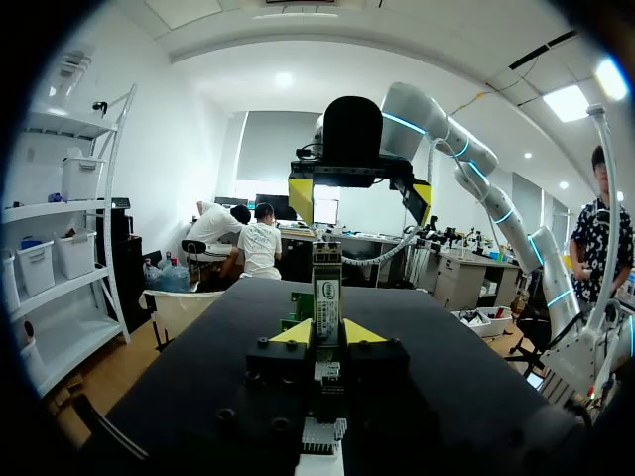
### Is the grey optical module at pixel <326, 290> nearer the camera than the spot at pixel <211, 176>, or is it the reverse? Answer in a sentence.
The grey optical module at pixel <326, 290> is closer to the camera.

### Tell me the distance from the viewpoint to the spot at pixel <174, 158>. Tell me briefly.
Roughly 6.1 feet.

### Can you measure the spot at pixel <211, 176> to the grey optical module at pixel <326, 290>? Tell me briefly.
About 11.2 feet apart.

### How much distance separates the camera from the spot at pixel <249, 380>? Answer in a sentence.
I'd say 0.2 feet.

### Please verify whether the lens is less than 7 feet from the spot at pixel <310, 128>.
No.

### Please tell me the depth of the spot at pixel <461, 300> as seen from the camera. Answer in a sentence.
It's 5.6 feet away.

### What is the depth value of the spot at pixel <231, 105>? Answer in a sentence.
The camera is 8.3 feet from the spot at pixel <231, 105>.

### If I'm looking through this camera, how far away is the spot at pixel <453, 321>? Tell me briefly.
Depth: 1.6 feet.

